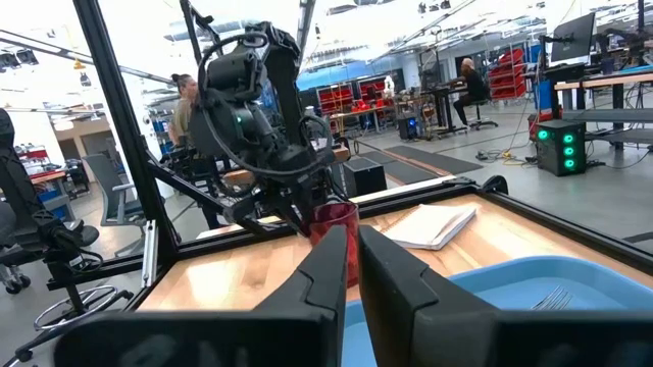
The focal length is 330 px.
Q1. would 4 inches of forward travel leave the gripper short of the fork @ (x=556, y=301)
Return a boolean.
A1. True

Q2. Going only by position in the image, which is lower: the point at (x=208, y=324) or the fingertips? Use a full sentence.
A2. The point at (x=208, y=324) is lower in the image.

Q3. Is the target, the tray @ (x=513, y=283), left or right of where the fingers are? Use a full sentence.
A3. To reach the tray @ (x=513, y=283), the hand has to go right.

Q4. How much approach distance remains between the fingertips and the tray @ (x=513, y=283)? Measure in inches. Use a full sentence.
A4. The along-axis distance from the fingertips to the tray @ (x=513, y=283) works out to 9.8 inches.

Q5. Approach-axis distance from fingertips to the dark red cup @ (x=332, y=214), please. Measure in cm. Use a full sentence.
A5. The dark red cup @ (x=332, y=214) lies ahead of the gripper tips, along the gripper axis, by 34.7 centimeters.

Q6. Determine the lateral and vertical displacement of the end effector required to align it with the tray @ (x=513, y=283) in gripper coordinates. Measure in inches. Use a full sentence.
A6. The alignment correction needed for the tray @ (x=513, y=283) in the gripper's frame is 8.9 inches to the right and 8.4 inches down.

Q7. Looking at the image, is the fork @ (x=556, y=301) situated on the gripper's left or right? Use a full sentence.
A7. With respect to the fingers, the fork @ (x=556, y=301) is located on the right.

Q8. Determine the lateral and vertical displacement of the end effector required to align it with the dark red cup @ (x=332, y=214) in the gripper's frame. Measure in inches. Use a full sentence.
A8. Aligning the claw with the dark red cup @ (x=332, y=214) in the tool frame takes 0.1 inches to the left and 6.5 inches down.

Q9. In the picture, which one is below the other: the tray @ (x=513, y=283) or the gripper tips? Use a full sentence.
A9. In the picture, the tray @ (x=513, y=283) is below the gripper tips.

